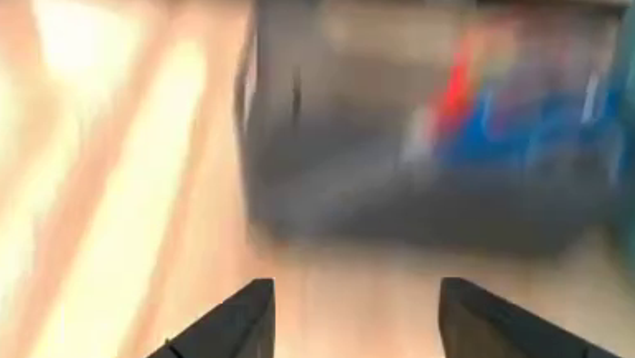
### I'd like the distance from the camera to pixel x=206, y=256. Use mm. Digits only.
268

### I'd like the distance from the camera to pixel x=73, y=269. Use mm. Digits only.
252

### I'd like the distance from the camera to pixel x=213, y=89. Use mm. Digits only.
379

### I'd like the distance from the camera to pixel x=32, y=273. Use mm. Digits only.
248

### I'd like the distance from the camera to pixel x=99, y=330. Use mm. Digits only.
230

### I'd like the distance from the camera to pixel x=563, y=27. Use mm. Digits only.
510

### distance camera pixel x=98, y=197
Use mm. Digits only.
290

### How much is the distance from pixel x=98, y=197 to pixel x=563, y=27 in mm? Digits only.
444

